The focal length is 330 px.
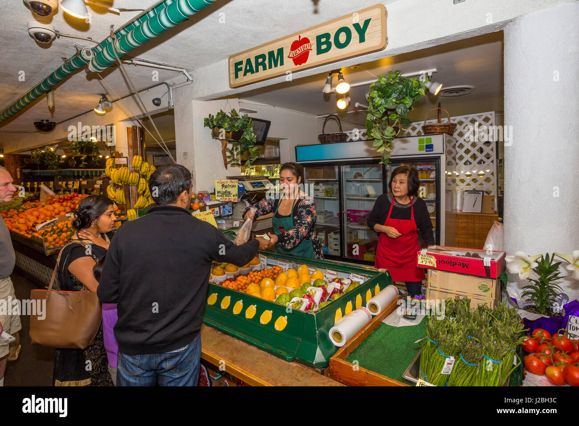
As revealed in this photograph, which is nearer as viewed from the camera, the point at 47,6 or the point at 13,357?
the point at 47,6

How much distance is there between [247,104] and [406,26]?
359 centimetres

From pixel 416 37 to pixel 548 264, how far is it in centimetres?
185

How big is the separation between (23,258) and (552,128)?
7.78m

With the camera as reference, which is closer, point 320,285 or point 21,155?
point 320,285

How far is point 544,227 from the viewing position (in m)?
2.14

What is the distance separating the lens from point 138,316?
5.23 feet

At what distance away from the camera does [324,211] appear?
6863mm

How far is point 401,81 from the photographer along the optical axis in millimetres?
2963

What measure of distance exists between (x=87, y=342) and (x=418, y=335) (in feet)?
6.89

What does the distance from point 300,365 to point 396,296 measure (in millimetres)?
948

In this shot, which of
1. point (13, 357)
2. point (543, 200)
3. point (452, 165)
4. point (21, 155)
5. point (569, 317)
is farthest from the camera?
point (21, 155)

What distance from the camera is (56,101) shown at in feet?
19.1

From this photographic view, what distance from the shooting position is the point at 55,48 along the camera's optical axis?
351 cm

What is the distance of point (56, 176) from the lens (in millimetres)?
10453

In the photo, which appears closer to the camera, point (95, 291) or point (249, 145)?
point (95, 291)

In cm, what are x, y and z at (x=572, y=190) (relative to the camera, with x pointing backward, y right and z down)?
(-205, 177, -14)

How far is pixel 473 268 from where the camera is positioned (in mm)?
2016

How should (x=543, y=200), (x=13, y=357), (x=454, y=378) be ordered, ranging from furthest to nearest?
(x=13, y=357) > (x=543, y=200) > (x=454, y=378)

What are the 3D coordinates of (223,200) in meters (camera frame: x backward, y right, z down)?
(-4.38, -0.88, -0.16)

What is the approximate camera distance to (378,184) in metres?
6.05

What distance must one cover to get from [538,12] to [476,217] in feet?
14.1

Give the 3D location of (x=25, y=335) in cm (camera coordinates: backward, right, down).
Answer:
(-420, -339, 157)
